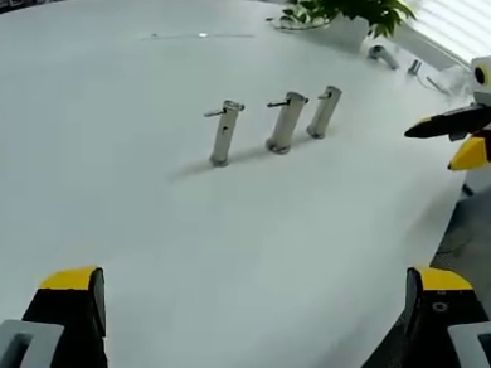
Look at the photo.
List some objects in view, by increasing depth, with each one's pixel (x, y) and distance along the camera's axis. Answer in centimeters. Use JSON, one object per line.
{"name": "silver metal faucet", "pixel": [231, 110], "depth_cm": 21.2}
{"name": "silver metal faucet", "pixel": [278, 143], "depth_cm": 28.1}
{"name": "silver metal faucet", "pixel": [317, 129], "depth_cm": 32.4}

